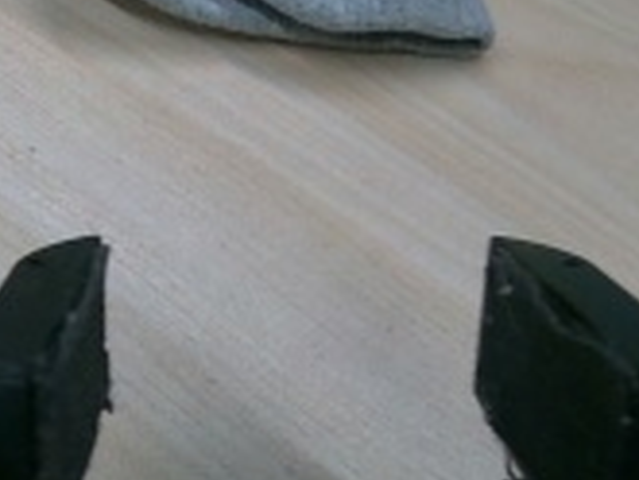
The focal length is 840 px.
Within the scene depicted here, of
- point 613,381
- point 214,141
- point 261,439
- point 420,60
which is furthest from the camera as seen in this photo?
point 420,60

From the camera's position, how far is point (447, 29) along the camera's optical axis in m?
0.176

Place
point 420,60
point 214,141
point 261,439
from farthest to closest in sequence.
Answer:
1. point 420,60
2. point 214,141
3. point 261,439

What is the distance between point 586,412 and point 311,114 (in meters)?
0.102

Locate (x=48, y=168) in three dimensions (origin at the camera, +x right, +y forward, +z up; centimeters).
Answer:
(-4.9, 14.8, 1.3)

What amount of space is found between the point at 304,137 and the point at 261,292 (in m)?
0.036

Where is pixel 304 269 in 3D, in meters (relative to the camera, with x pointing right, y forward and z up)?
(-0.003, 0.148, -0.005)

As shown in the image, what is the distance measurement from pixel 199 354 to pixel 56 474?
0.064 metres

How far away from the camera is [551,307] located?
0.084 metres

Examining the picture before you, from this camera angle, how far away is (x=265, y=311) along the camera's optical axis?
5.61 inches

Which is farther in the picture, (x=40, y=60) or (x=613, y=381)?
(x=40, y=60)

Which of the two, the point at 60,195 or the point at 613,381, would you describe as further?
the point at 60,195

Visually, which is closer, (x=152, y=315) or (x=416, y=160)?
(x=152, y=315)

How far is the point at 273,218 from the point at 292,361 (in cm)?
2.8

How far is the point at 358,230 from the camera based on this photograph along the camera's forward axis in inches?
6.10

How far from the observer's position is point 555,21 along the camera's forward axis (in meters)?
0.195

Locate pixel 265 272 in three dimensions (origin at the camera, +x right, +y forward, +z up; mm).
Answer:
(-10, 146, -6)

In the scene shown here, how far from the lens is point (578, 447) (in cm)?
7.7

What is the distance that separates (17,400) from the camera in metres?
0.066

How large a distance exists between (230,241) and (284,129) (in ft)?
0.093

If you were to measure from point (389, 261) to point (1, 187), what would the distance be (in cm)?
7.0

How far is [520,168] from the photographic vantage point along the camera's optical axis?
171 mm

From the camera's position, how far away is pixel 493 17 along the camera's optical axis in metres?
0.193
